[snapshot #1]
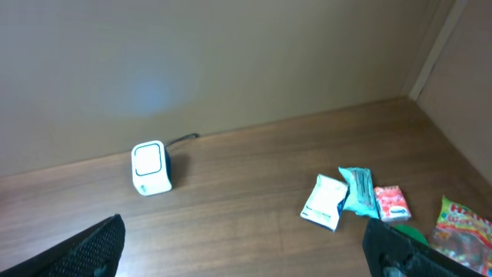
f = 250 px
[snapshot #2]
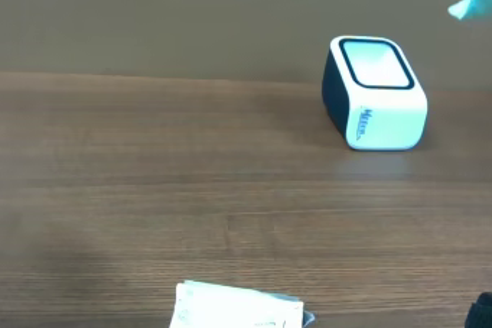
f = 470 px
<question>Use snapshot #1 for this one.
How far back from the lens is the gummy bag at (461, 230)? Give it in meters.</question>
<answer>0.490</answer>
